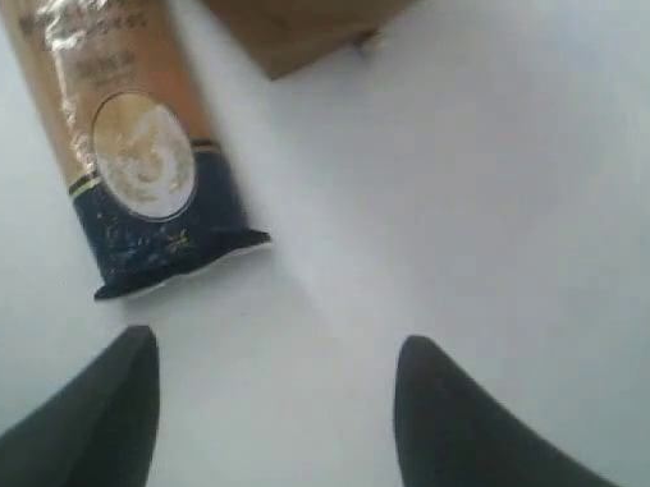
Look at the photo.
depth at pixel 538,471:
82 mm.
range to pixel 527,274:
421 mm.
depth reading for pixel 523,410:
403 mm.
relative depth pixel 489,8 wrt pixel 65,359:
111 mm.
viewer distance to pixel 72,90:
347 mm.
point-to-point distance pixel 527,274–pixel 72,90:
302 mm.
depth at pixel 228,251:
360 mm.
